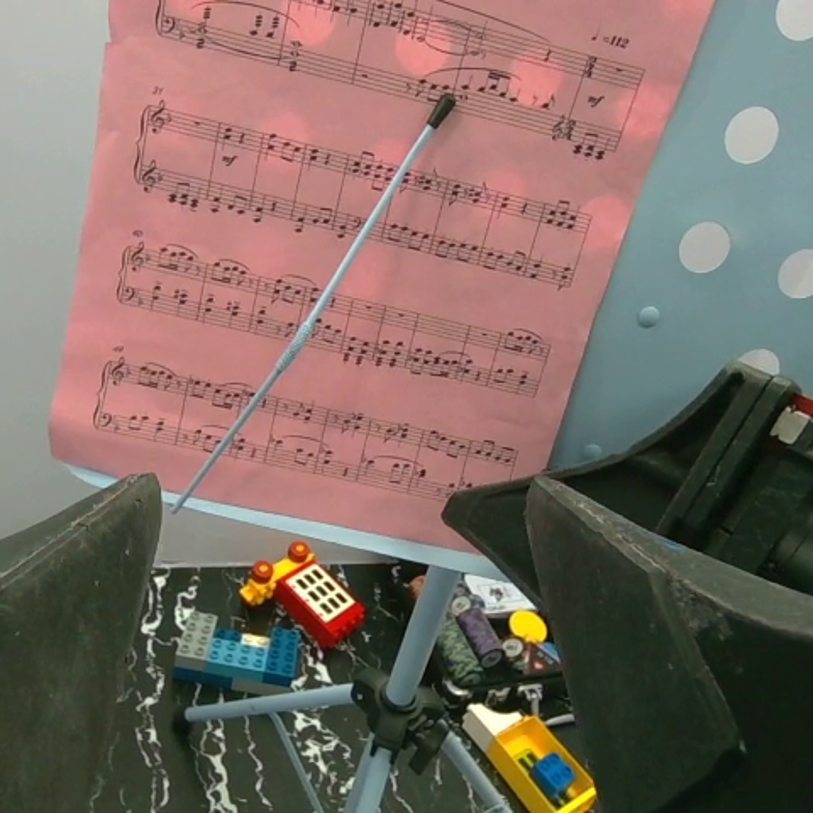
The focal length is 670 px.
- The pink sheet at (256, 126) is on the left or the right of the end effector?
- Left.
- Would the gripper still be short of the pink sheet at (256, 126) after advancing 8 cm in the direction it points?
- Yep.
